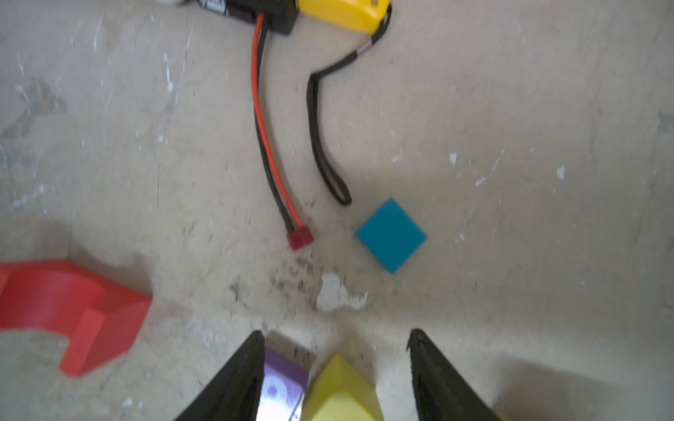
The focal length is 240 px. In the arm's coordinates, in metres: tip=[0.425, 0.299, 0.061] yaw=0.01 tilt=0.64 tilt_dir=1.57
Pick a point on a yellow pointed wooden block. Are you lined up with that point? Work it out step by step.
Yellow pointed wooden block: pixel (339, 394)
Going straight down, the gripper lands at: (333, 314)
Error right in the image ≈ 0.003 m
Error up in the image ≈ -0.025 m
Image right, in the arm's axes = (cos(yaw), sin(yaw)) = (cos(0.01), sin(0.01)) = (1.000, 0.010)
Image up, in the arm's axes = (-sin(yaw), cos(yaw)) = (-0.010, 1.000)
Move = error right · image right + error up · image up = 0.003 · (1.000, 0.010) + (-0.025) · (-0.010, 1.000) = (0.003, -0.025) m
Goal = tip + move = (0.425, 0.299) + (0.003, -0.025) = (0.428, 0.274) m
Distance to move = √(0.003² + (-0.025)²) = 0.025 m
Lined up (within 0.02 m)? 0.025 ≥ 0.02, so no
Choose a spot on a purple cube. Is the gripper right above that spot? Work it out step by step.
Purple cube: pixel (283, 386)
Going straight down, the gripper lands at: (333, 314)
Error right in the image ≈ -0.026 m
Error up in the image ≈ -0.029 m
Image right, in the arm's axes = (cos(yaw), sin(yaw)) = (cos(0.01), sin(0.01)) = (1.000, 0.010)
Image up, in the arm's axes = (-sin(yaw), cos(yaw)) = (-0.010, 1.000)
Move = error right · image right + error up · image up = -0.026 · (1.000, 0.010) + (-0.029) · (-0.010, 1.000) = (-0.026, -0.029) m
Goal = tip + move = (0.425, 0.299) + (-0.026, -0.029) = (0.399, 0.270) m
Distance to move = √((-0.026)² + (-0.029)²) = 0.039 m
Lined up (within 0.02 m)? 0.039 ≥ 0.02, so no
